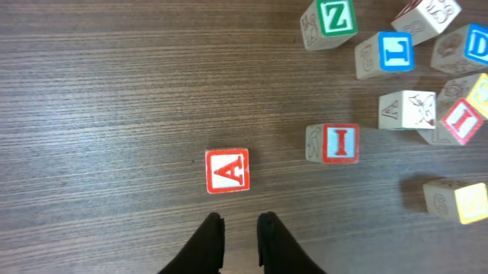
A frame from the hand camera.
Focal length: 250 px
Query: If the image were rotated 90 degrees counterclockwise, would the wooden block located at (408, 110) be below or above the cube located at (227, 170)?
Result: Above.
Query: From the camera's view, the space between the cube located at (227, 170) and the wooden block located at (408, 110) lies on which side of the cube located at (227, 170), left or right?
Result: Right.
Query: If the items were numbered upward starting from the bottom of the picture, which of the wooden block located at (408, 110) or the cube located at (227, 170) gets the larger number?
Result: The wooden block.
